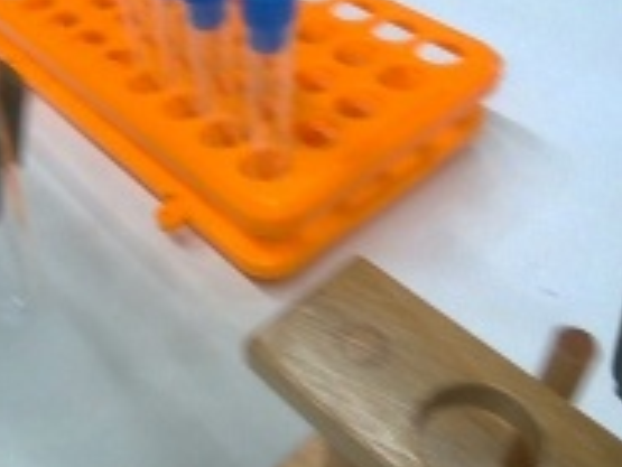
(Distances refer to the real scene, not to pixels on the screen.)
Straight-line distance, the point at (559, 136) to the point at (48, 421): 0.23m.
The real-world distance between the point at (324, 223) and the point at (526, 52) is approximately 0.16m.
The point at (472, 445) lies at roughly 0.14m from the camera.
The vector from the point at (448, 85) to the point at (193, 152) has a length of 0.10m.
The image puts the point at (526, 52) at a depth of 0.36m.
